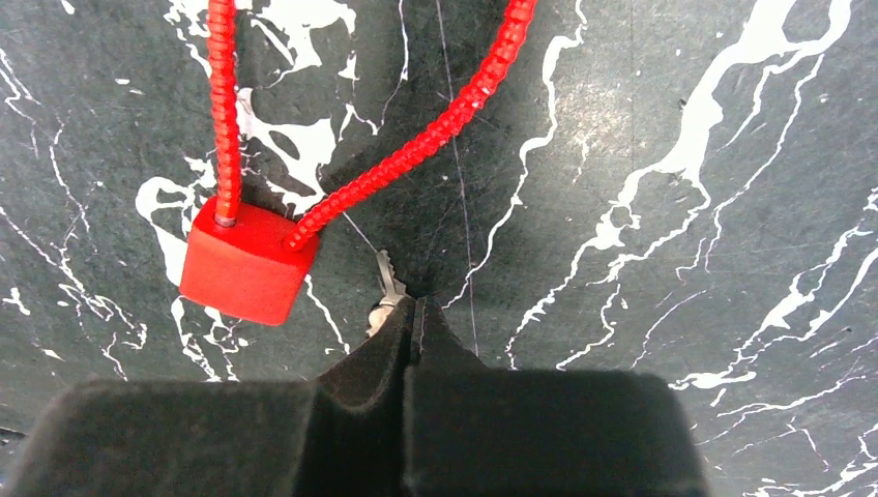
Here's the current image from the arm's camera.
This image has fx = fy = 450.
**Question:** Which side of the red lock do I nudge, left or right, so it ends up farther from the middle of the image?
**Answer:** right

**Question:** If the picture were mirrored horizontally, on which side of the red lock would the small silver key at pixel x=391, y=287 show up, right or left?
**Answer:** left

